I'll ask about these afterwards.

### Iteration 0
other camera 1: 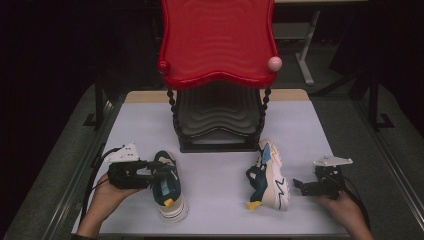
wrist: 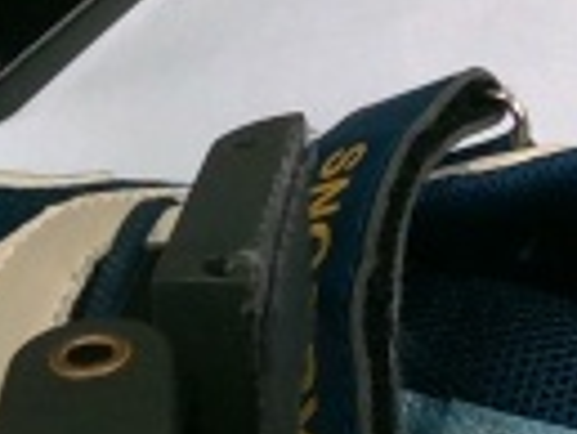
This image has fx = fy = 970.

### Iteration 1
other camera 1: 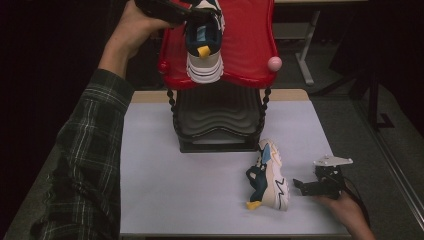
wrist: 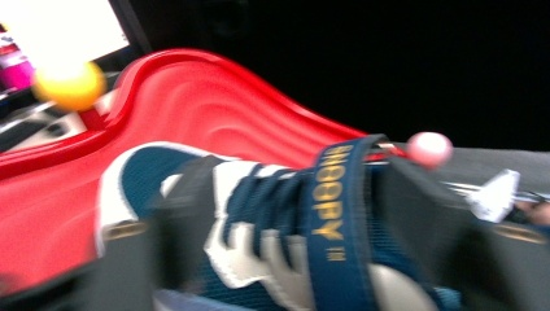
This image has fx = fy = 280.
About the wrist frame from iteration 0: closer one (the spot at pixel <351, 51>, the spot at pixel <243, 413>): the spot at pixel <243, 413>
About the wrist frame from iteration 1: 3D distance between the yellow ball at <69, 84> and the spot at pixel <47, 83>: 11 millimetres
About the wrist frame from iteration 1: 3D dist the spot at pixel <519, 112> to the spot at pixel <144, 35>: 1946 millimetres
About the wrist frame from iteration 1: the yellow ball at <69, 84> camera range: 162 millimetres
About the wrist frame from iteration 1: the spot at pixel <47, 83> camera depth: 159 millimetres
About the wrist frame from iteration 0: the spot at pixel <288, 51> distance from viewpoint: 255 millimetres
